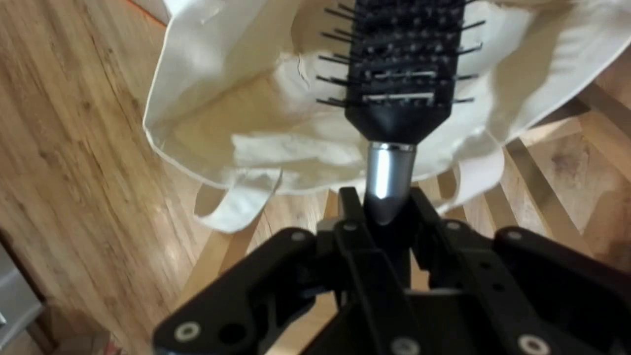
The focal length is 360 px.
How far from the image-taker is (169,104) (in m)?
0.309

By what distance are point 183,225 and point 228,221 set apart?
1174 millimetres

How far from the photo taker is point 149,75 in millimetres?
1106

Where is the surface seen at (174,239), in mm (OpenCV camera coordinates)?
(-566, 239, 1429)

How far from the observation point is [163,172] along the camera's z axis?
127.8 centimetres

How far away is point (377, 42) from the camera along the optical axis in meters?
0.135

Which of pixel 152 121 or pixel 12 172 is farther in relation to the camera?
pixel 12 172

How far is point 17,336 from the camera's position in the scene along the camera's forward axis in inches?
68.00

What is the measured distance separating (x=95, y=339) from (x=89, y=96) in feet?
4.467

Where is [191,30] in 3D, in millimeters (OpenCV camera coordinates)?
(-91, -107, 261)

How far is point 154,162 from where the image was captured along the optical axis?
4.136 feet

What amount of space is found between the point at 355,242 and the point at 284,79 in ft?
1.438

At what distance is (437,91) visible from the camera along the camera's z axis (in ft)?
0.438

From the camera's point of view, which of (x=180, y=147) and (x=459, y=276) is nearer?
(x=459, y=276)

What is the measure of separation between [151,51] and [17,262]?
50.93 inches

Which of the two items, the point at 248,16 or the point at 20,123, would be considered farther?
the point at 20,123

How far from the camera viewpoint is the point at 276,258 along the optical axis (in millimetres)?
108

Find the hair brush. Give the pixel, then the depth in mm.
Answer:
[403,59], 133 mm
